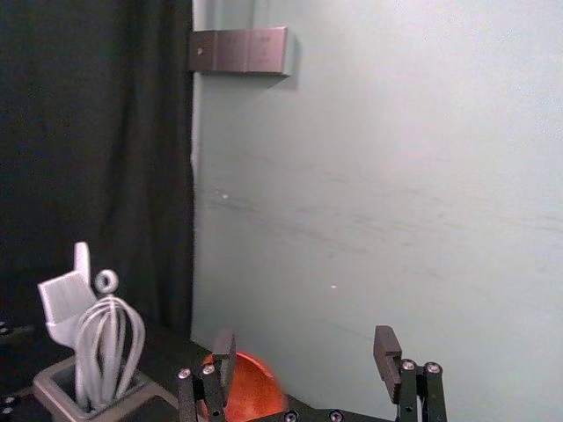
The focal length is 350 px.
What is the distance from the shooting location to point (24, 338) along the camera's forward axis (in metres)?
0.384

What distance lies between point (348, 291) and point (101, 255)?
59.2 cm

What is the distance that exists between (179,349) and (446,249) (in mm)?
500

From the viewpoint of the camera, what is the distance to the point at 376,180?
676 millimetres

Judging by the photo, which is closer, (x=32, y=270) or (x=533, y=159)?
(x=533, y=159)

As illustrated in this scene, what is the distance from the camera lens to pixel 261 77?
76.0 cm

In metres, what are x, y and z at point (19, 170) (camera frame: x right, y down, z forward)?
(-0.518, -0.082, 0.680)

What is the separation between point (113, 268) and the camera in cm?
86.1

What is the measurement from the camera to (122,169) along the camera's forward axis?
807 mm

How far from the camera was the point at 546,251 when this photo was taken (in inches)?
21.95

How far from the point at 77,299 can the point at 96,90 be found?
60.6 centimetres

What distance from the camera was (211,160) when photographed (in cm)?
87.7

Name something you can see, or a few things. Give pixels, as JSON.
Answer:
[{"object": "orange-brown spoon bowl", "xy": [253, 389]}]

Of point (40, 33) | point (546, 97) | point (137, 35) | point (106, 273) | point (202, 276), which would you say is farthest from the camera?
point (202, 276)

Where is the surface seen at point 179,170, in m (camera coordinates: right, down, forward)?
(-0.252, -0.104, 0.864)

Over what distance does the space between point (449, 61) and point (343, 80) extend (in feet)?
0.617

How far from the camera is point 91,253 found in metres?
0.819

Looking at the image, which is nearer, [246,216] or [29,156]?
[29,156]
